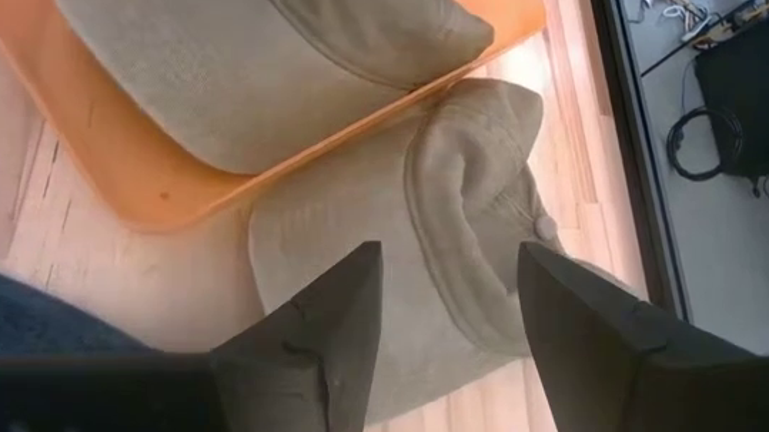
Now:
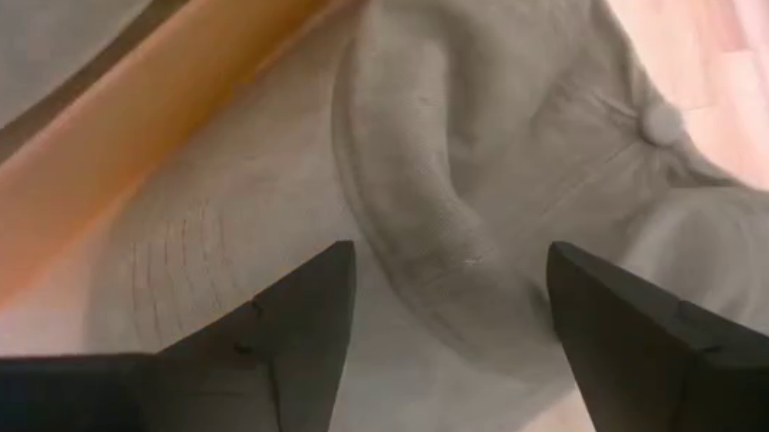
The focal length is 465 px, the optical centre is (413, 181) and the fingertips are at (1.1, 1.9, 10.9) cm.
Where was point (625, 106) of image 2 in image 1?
[528, 214]
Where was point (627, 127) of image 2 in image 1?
[527, 226]
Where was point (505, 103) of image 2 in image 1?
[484, 192]
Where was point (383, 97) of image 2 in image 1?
[438, 170]
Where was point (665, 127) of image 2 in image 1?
[547, 230]
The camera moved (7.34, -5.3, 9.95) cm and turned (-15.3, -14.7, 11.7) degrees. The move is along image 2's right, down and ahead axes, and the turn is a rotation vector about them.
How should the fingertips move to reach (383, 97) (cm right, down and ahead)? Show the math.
Same point in image 1: (438, 170)
Lens distortion: small
Corrected for the turn = (438, 170) rotated by (15.3, 14.7, -11.7) degrees = (549, 20)
Shift in x = 549 - 383 = 166 px
Pixels from centre = 549 - 413 = 136 px
Depth = (focal length * move right - pixels from centre * move ahead) / shift = (465 * 7.34 - 136 * 9.95) / 166 = (3413.1 - 1353.2) / 166 = 2059.9 / 166 = 12.4 cm
Right of the camera = (x - centre x) * depth / focal length = (383 - 413) * 12.4 / 465 = -0.8 cm
Down from the camera = (y - centre y) * depth / focal length = (97 - 181) * 12.4 / 465 = -2.2 cm
Offset = (right, down, depth) - fingertips = (-0.8, -2.2, 12.4) - (1.1, 1.9, 10.9) = (-1.9, -4.1, 1.5) cm
Is that point where the fingertips would close? no
